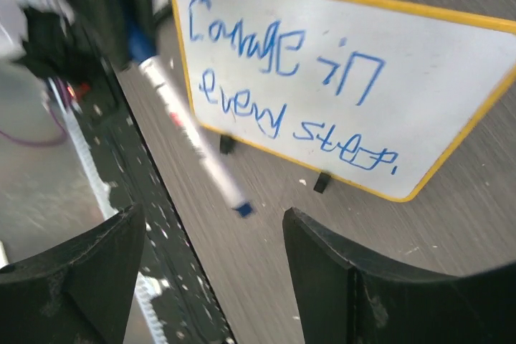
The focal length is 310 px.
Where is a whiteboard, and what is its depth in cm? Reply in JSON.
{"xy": [353, 85], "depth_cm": 28.4}
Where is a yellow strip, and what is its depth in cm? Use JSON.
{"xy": [503, 25], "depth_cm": 19.8}
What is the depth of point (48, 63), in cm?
45.3
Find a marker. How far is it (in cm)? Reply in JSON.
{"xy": [142, 49], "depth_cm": 16.5}
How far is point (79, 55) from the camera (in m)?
0.513
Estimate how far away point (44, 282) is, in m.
0.064
